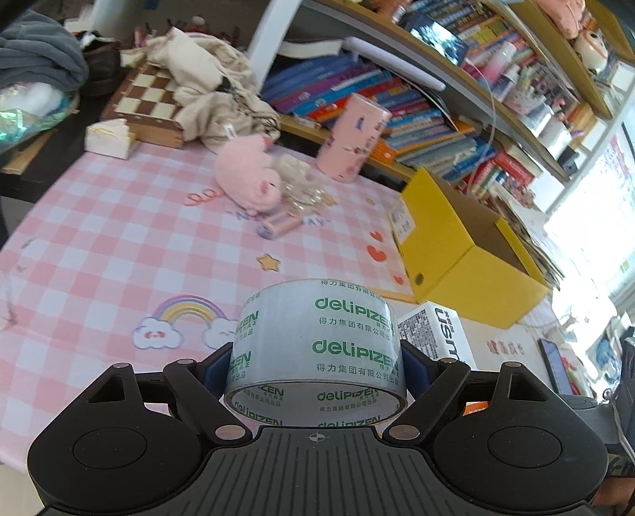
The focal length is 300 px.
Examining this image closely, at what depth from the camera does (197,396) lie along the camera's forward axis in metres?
0.07

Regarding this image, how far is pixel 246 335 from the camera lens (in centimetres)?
11.2

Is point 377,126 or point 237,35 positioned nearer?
point 377,126

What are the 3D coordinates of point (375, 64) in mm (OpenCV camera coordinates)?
(124, -458, 521)

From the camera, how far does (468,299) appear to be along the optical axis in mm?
394

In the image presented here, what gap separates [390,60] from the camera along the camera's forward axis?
432mm

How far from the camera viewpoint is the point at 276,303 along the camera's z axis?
0.11m

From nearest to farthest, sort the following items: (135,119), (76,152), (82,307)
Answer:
1. (82,307)
2. (76,152)
3. (135,119)

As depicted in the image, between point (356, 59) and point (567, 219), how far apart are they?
1.46 meters

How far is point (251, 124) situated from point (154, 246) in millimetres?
309

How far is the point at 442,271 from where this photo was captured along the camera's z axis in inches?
14.21

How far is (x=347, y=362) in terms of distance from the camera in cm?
9.6

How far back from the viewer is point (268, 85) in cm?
53.5

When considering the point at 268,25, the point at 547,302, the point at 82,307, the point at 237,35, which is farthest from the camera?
the point at 547,302

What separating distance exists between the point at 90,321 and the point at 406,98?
2.335 ft

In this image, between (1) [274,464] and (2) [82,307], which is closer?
(1) [274,464]

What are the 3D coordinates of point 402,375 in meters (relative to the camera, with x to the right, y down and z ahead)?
(0.033, 0.041, 0.111)

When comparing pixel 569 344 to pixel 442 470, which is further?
pixel 569 344

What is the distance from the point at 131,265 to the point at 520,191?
101.8cm

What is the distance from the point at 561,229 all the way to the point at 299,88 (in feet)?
5.08

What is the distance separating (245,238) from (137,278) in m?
0.14

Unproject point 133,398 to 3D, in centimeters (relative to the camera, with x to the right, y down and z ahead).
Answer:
(-5.3, 3.5, 6.7)

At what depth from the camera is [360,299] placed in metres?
0.12
